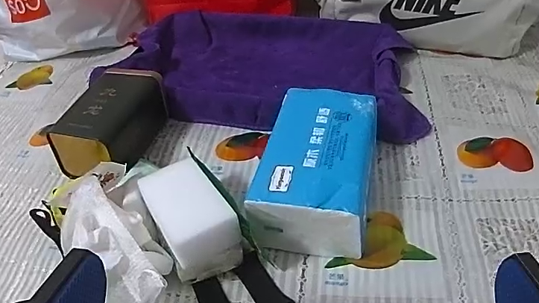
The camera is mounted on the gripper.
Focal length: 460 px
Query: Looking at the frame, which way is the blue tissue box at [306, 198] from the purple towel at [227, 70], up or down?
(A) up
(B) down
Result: B
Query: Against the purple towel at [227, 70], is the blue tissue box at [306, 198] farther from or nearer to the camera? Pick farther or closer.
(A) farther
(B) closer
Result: B
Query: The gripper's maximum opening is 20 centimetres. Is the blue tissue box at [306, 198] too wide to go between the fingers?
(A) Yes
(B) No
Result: B
